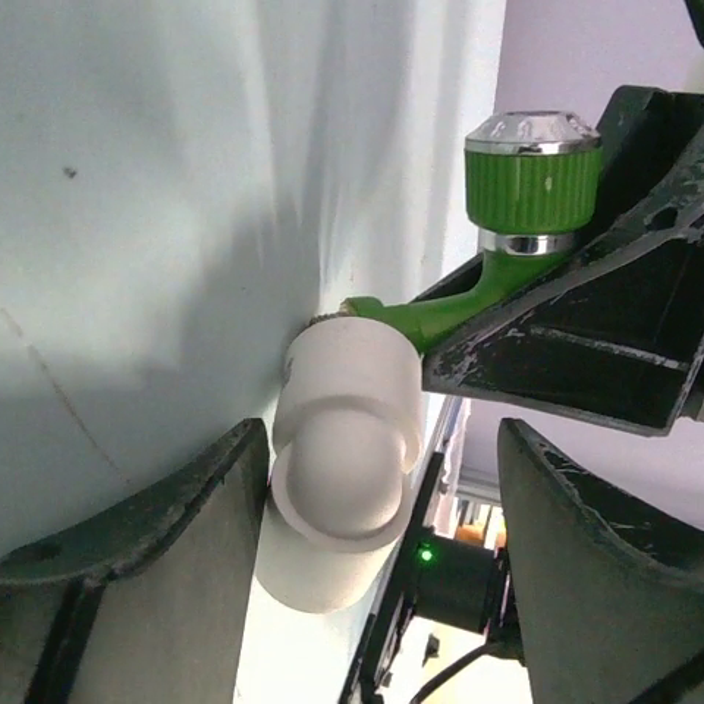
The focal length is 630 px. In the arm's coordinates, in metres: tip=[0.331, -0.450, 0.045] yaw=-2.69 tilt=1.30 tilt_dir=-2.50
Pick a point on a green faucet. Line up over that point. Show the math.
Green faucet: at (530, 191)
Spot straight below the gripper: (384, 428)
Error right in the image ≈ 0.062 m
Error up in the image ≈ 0.034 m
Image right, in the arm's axes = (cos(yaw), sin(yaw)) = (cos(-2.69), sin(-2.69)) = (-0.900, -0.436)
Image up, in the arm's axes = (-sin(yaw), cos(yaw)) = (0.436, -0.900)
Move = error right * image right + error up * image up = 0.062 * (-0.900, -0.436) + 0.034 * (0.436, -0.900) = (-0.041, -0.058) m
Goal = tip + move = (0.331, -0.450) + (-0.041, -0.058) = (0.290, -0.508) m
Distance to move = sqrt((-0.041)^2 + (-0.058)^2) = 0.071 m
Lined up to begin with (within 0.02 m)? 0.071 >= 0.02, so no
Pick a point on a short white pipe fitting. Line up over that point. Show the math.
Short white pipe fitting: at (343, 448)
Spot straight below the gripper: (384, 428)
Error right in the image ≈ -0.012 m
Error up in the image ≈ 0.005 m (measured parallel to the ground, though from here the point appears below the landing spot)
Image right, in the arm's axes = (cos(yaw), sin(yaw)) = (cos(-2.69), sin(-2.69)) = (-0.900, -0.436)
Image up, in the arm's axes = (-sin(yaw), cos(yaw)) = (0.436, -0.900)
Move = error right * image right + error up * image up = -0.012 * (-0.900, -0.436) + 0.005 * (0.436, -0.900) = (0.013, 0.001) m
Goal = tip + move = (0.331, -0.450) + (0.013, 0.001) = (0.344, -0.449) m
Distance to move = sqrt(0.013^2 + 0.001^2) = 0.013 m
Lined up to begin with (within 0.02 m)? 0.013 < 0.02, so yes
